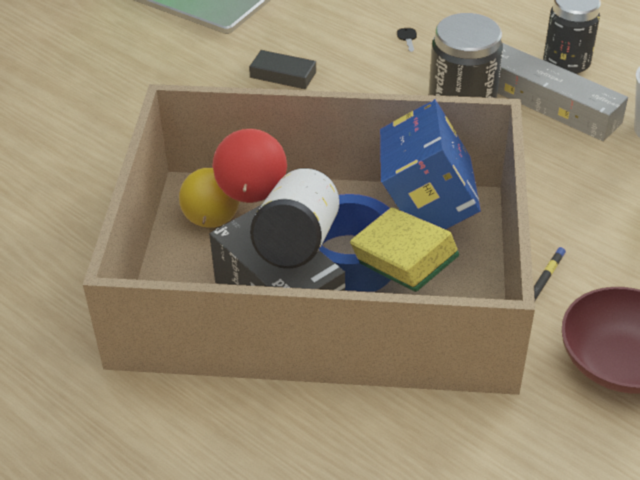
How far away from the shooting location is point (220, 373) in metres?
1.052

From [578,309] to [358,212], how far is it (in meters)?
0.249

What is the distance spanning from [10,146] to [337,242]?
42.5cm

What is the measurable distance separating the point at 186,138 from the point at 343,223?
0.207 meters

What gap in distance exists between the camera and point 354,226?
1177mm

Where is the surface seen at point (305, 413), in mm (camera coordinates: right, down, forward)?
(-14, 162, 1023)

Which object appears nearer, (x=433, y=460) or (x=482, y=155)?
(x=433, y=460)

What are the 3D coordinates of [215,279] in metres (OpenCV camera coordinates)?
(-0.108, 0.041, 1.134)

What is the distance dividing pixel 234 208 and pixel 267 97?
125mm

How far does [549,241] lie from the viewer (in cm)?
118.0

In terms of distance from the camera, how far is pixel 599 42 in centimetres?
144.4

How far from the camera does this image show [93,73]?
1412 millimetres

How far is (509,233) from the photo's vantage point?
110.8 centimetres

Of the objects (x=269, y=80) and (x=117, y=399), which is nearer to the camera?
(x=117, y=399)

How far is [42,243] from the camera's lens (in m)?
1.190

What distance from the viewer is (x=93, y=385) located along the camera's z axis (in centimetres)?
105.0

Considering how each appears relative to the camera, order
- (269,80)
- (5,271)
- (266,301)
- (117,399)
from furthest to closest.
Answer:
1. (269,80)
2. (5,271)
3. (117,399)
4. (266,301)
